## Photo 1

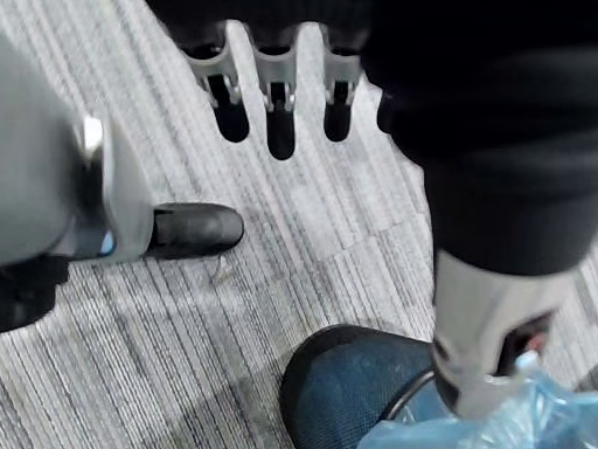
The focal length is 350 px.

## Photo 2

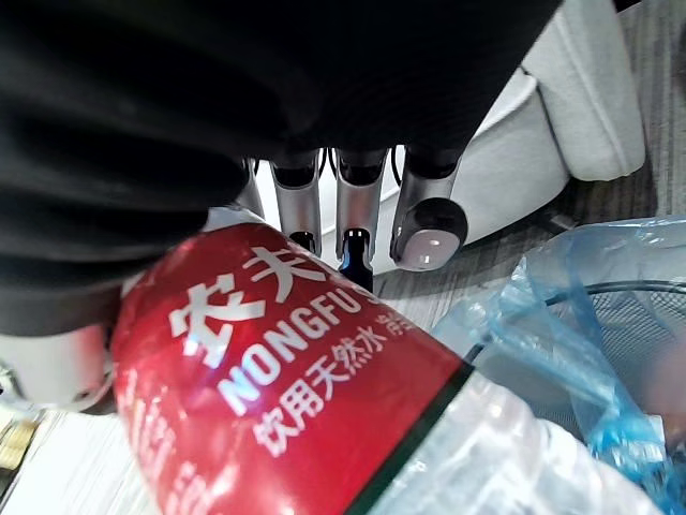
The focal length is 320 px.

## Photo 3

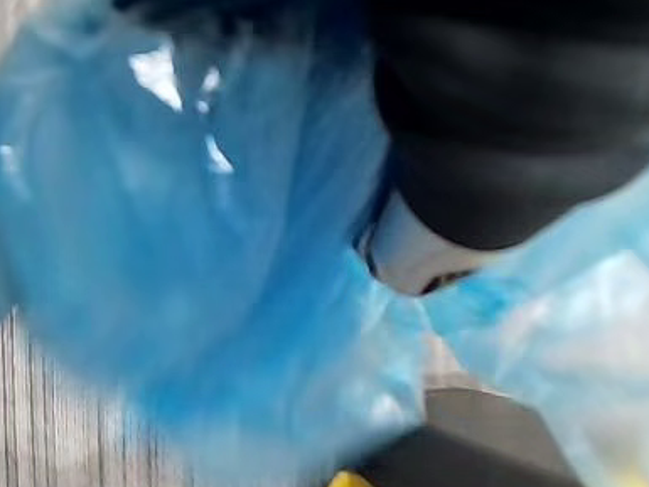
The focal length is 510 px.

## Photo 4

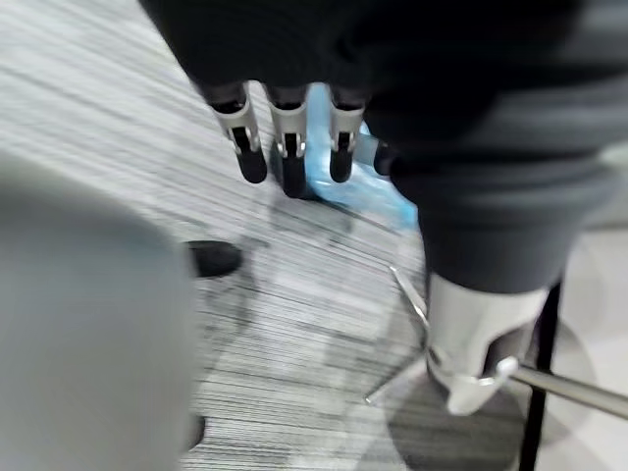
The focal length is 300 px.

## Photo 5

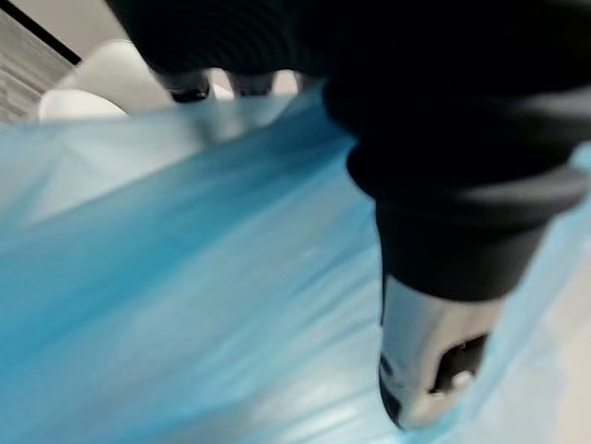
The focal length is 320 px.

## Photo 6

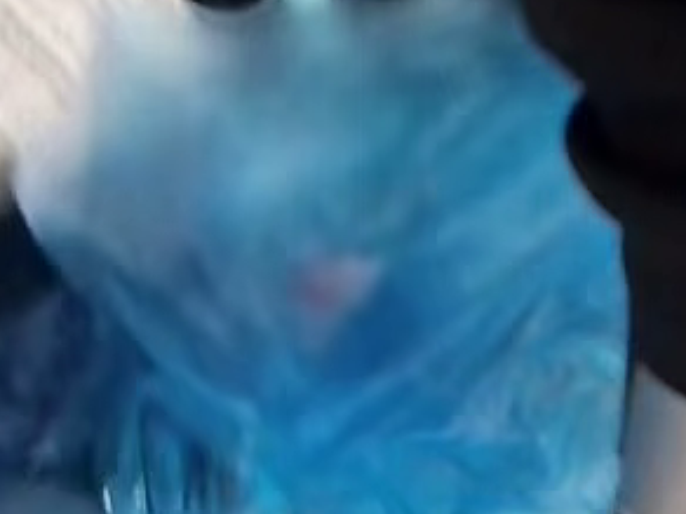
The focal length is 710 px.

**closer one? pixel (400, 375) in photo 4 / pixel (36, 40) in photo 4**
Pixel (36, 40) in photo 4.

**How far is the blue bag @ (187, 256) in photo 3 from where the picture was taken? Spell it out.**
Twelve centimetres.

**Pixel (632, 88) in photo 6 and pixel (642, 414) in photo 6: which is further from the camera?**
Pixel (642, 414) in photo 6.

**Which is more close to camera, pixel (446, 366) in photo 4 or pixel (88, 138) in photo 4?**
Pixel (446, 366) in photo 4.

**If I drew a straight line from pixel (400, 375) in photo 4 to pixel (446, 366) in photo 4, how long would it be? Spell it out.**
Sixty-seven centimetres.

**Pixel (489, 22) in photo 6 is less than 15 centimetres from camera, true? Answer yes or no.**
Yes.

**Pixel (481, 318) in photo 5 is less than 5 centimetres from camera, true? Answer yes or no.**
No.

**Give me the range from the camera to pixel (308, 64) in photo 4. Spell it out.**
Six centimetres.

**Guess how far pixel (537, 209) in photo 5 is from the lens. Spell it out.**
Five centimetres.

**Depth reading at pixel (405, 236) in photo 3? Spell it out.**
Nine centimetres.

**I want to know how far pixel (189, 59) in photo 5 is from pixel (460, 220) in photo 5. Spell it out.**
Eight centimetres.

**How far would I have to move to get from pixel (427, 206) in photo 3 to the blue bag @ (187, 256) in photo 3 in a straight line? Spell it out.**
Seven centimetres.

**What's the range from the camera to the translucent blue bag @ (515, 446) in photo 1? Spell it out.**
Eighteen centimetres.

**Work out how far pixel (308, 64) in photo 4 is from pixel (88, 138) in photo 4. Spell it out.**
Fifty-six centimetres.

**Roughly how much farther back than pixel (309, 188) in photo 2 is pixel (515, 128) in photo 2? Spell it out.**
Twenty centimetres.

